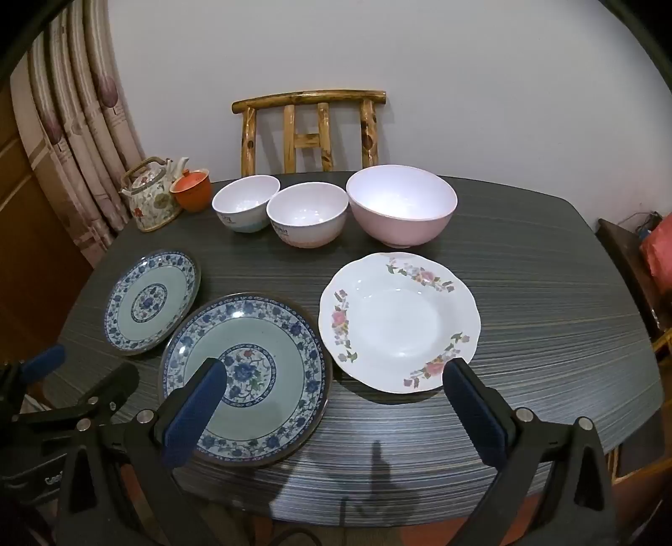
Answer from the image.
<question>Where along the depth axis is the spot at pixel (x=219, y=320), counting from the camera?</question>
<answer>10.4 inches.</answer>
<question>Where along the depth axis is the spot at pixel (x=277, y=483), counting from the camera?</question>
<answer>6.3 inches.</answer>
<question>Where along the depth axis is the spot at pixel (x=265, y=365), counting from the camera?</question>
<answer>9.2 inches.</answer>
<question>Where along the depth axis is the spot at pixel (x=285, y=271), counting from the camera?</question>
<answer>12.7 inches.</answer>
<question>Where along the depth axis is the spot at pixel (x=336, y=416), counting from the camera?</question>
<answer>7.9 inches.</answer>
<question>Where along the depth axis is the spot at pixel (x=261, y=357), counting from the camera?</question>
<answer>9.5 inches.</answer>
